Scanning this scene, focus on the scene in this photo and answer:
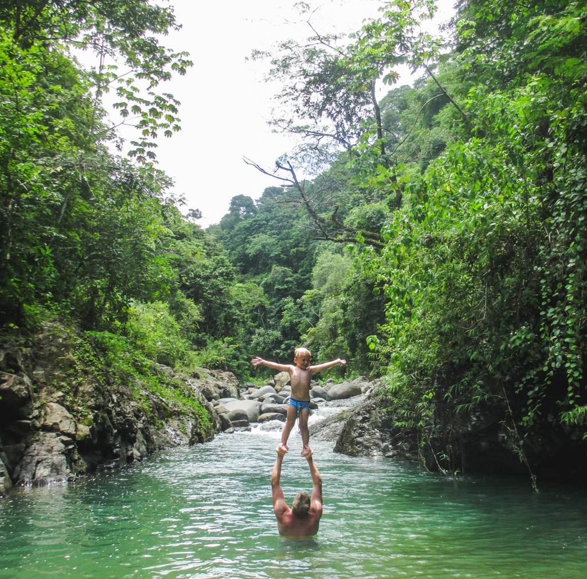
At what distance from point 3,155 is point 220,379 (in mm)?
21091

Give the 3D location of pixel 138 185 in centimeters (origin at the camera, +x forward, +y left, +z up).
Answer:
(1237, 389, 262)

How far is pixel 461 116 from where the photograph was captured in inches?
537

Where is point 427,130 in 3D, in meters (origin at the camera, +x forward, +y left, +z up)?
(30.06, -8.21, 9.70)

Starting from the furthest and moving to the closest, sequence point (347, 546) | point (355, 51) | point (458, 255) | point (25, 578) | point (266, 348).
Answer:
point (266, 348)
point (355, 51)
point (458, 255)
point (347, 546)
point (25, 578)

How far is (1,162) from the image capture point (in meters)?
8.09

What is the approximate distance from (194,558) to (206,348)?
29.9m

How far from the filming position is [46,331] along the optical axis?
9766 millimetres

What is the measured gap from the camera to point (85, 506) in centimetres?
668

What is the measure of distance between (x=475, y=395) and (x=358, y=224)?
746 inches

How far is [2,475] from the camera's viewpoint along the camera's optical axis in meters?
6.93

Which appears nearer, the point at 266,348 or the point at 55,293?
the point at 55,293

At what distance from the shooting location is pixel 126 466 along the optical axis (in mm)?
10156

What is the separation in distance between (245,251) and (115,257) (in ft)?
161

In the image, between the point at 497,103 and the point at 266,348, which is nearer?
the point at 497,103

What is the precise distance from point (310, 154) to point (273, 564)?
45.4 ft

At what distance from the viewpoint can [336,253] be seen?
40.6 metres

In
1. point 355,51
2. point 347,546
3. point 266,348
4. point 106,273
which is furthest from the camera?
point 266,348

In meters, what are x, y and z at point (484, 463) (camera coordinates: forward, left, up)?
(9.12, -3.54, -3.22)

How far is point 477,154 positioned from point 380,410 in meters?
7.23

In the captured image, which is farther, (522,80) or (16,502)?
(522,80)

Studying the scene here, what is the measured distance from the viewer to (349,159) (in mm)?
14875

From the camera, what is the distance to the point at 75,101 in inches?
531
